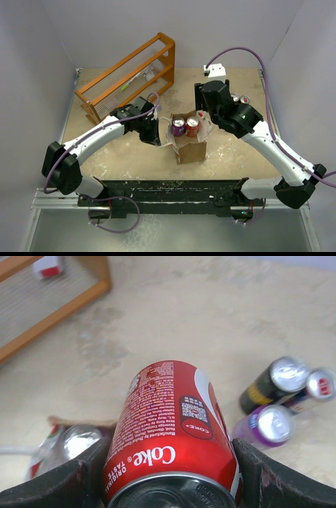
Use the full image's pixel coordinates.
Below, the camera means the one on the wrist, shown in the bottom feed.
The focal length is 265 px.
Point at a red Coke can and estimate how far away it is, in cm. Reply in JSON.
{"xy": [171, 432], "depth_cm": 10.6}
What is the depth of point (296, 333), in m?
0.553
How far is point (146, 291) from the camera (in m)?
0.539
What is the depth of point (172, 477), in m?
0.094
